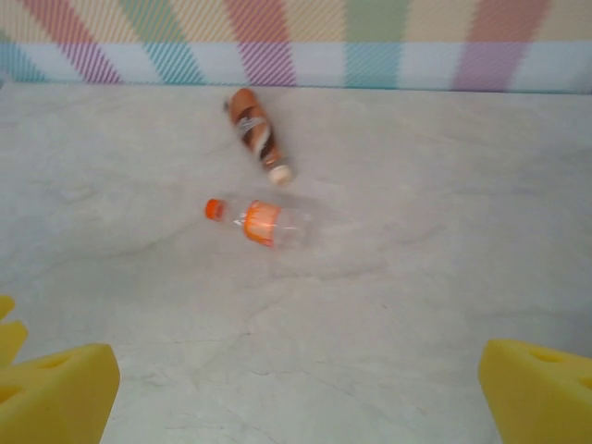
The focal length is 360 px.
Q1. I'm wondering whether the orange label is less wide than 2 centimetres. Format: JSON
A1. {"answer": false}

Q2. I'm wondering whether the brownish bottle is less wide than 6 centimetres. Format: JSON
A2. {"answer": true}

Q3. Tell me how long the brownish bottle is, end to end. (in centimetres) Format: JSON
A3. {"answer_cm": 15.9}

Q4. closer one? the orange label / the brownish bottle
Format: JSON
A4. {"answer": "orange label"}

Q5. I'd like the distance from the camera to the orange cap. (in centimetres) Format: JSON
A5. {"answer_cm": 50.3}

